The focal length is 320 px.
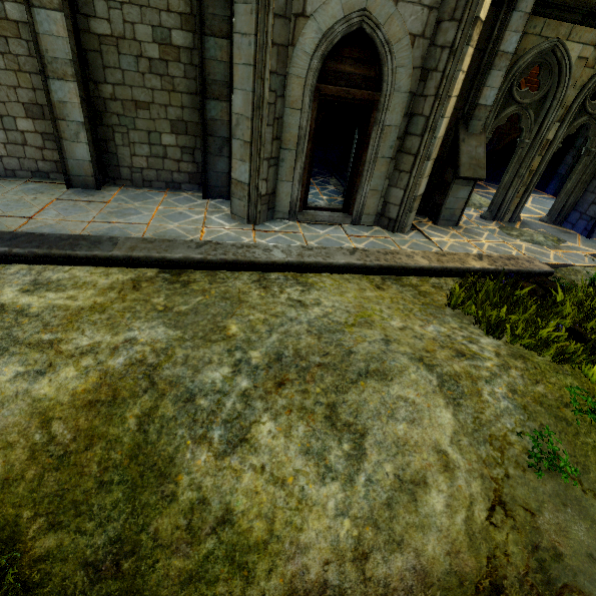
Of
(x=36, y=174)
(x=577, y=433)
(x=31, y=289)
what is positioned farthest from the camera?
(x=36, y=174)

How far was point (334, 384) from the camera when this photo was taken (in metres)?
3.79

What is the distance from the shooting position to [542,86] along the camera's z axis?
8.09 metres

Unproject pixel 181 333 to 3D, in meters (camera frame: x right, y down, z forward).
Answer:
(-1.61, 0.49, 4.39)

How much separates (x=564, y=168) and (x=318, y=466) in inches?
649

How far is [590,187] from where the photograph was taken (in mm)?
9653

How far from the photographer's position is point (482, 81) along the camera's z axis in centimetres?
752

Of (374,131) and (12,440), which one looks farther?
(374,131)

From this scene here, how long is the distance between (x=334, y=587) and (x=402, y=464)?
1.23 metres

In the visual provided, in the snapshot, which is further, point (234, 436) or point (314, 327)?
point (314, 327)

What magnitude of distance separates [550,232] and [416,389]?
9.13 m

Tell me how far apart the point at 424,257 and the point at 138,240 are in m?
5.67

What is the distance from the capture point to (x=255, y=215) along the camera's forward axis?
287 inches

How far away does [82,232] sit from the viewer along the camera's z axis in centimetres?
604

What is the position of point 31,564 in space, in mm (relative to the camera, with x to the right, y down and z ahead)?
(-2374, 2375, 2787)

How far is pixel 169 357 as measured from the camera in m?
4.05

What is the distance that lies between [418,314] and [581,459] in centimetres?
248

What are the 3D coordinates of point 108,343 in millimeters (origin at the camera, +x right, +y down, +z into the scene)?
(-2466, 589, 4122)

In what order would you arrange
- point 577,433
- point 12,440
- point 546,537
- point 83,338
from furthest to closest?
point 83,338
point 577,433
point 12,440
point 546,537

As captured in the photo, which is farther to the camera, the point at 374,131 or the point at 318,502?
the point at 374,131

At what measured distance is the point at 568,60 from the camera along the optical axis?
7.66 meters

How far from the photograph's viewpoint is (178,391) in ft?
12.2

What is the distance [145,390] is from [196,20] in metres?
7.49
